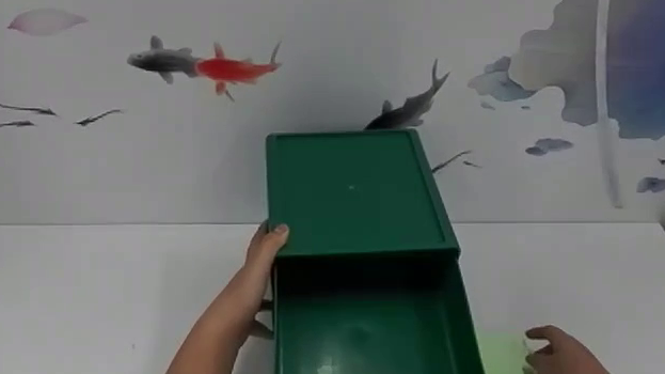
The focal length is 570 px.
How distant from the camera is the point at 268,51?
0.738m

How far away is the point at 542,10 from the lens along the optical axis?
0.730 meters

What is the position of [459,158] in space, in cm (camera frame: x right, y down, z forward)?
(18.4, -4.0, 85.1)

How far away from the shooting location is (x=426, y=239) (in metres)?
0.566

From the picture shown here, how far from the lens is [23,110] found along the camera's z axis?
74.8 cm

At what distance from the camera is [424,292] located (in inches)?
22.21

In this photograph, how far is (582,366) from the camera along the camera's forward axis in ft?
1.929

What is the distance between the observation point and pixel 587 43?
0.761 m

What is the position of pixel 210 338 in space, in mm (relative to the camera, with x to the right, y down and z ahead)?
(-105, 130, 471)

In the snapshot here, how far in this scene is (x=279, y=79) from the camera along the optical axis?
0.764 m

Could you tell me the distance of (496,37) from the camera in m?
0.748

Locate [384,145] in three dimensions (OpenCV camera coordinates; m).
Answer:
(0.060, -0.047, 0.678)
